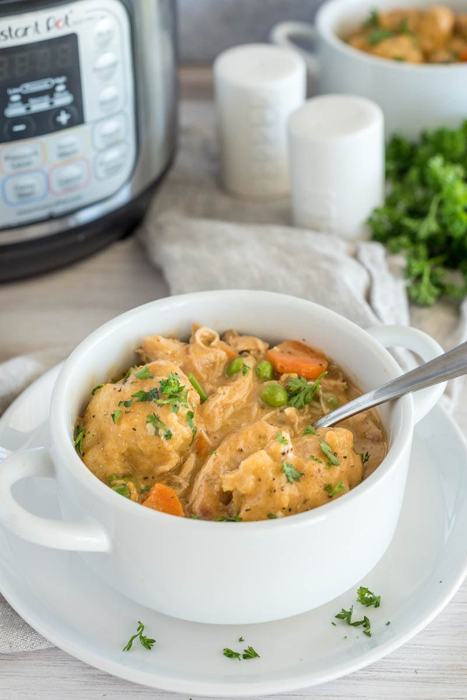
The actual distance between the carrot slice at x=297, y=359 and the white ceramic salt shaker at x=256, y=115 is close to 188 mm.
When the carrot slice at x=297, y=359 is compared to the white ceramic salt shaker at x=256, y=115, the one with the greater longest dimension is the white ceramic salt shaker.
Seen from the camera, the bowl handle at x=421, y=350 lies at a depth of 411 mm.
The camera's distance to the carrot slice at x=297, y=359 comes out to 426 mm.
